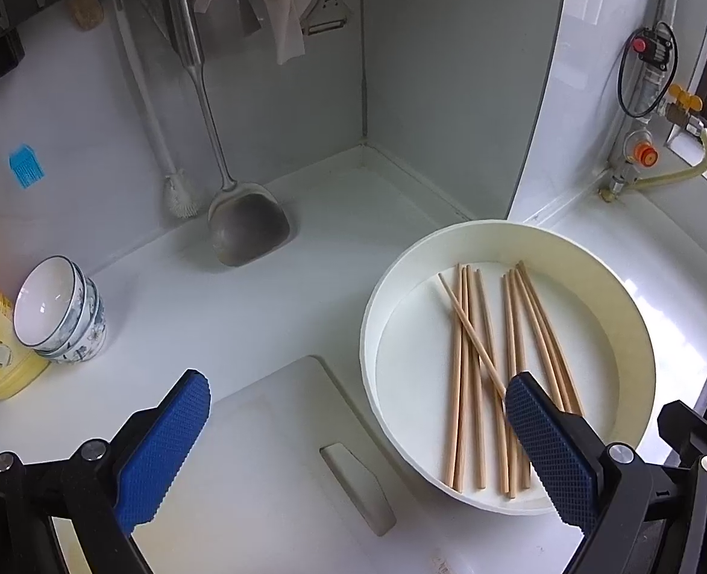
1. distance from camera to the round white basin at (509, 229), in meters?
About 0.366m.
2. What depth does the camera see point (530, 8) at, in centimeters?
About 21.0cm.
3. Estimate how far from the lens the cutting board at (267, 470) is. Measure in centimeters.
About 29.4cm.
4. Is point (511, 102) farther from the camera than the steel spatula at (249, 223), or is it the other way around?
The steel spatula at (249, 223).
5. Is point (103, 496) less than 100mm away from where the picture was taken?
Yes.
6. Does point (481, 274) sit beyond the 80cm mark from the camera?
No.
